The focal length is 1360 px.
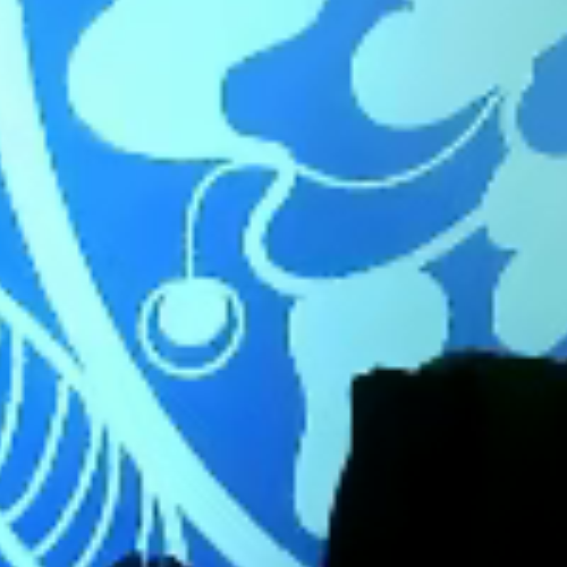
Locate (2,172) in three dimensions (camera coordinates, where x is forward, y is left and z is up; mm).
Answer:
(426, 88, 35)

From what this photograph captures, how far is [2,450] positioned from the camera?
0.437 meters

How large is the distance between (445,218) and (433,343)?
0.045 meters

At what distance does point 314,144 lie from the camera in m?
0.472

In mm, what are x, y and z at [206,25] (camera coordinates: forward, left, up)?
(449, 25, 84)

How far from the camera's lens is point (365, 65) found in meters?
0.477

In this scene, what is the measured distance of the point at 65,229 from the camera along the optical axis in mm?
437

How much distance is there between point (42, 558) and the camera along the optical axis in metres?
0.447

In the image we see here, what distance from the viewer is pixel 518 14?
1.643 feet

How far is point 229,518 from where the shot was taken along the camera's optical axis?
1.560ft

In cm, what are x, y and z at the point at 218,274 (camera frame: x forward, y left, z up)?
(46.3, 2.2, 0.3)

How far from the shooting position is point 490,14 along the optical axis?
49.5cm

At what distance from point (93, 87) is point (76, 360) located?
8.8 cm

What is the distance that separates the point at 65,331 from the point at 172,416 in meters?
0.049

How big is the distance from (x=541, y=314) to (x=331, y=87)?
12.2 centimetres

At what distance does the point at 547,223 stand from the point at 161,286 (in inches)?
5.99

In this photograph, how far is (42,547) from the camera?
0.446 meters

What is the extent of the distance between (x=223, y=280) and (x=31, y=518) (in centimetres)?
10.3
